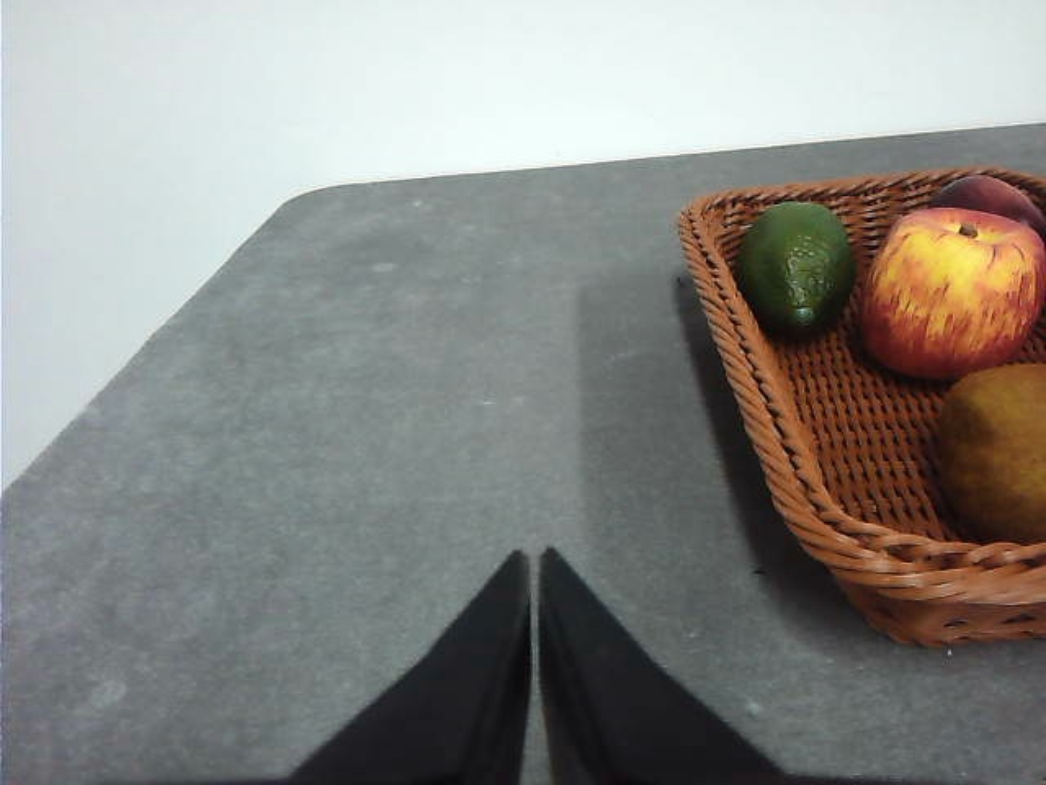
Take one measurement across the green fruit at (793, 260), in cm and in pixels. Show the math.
True size ≈ 7.1 cm
Endpoints: (775, 204), (818, 335)
Size in pixels = √((818 - 775)² + (335 - 204)²) = 138 px
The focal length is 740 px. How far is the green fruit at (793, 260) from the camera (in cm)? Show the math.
Depth = focal length · true size / size in pixels = 740 · 7.1 / 138 = 38.1 cm
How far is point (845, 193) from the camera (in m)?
0.409
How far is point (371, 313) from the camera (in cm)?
47.4
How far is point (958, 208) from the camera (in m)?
0.328
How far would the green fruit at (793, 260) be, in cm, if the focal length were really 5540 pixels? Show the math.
Depth = focal length · true size / size in pixels = 5540 · 7.1 / 138 = 285.0 cm
